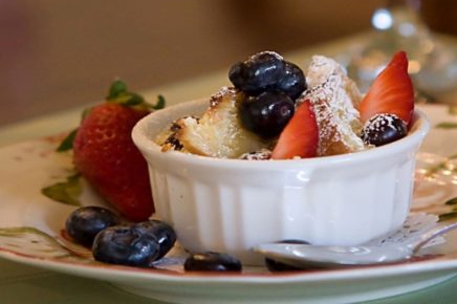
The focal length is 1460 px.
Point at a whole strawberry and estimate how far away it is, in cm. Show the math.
Position in the image: (115, 152)
Endpoints: (111, 86), (126, 217)
Apparent size = √((126 − 111)² + (217 − 86)²) = 132 px
Actual size ≈ 4.7 cm
Distance = focal length × actual size ÷ apparent size = 1460 × 4.7 ÷ 132 = 52.0 cm
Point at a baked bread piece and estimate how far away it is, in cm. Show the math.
Position in the image: (333, 107)
Endpoints: (320, 56), (345, 152)
Apparent size = √((345 − 320)² + (152 − 56)²) = 99 px
Actual size ≈ 3.1 cm
Distance = focal length × actual size ÷ apparent size = 1460 × 3.1 ÷ 99 = 45.7 cm
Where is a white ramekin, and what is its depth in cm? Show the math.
Position in the image: (277, 192)
Endpoints: (153, 190), (411, 194)
Apparent size = √((411 − 153)² + (194 − 190)²) = 258 px
Actual size ≈ 7.7 cm
Distance = focal length × actual size ÷ apparent size = 1460 × 7.7 ÷ 258 = 43.6 cm
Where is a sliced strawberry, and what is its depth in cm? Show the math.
Position in the image: (390, 91)
Endpoints: (364, 122), (406, 55)
Apparent size = √((406 − 364)² + (122 − 55)²) = 79 px
Actual size ≈ 2.5 cm
Distance = focal length × actual size ÷ apparent size = 1460 × 2.5 ÷ 79 = 46.2 cm
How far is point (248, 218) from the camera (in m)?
0.435
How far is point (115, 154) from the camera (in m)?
0.514
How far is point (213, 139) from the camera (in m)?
0.439
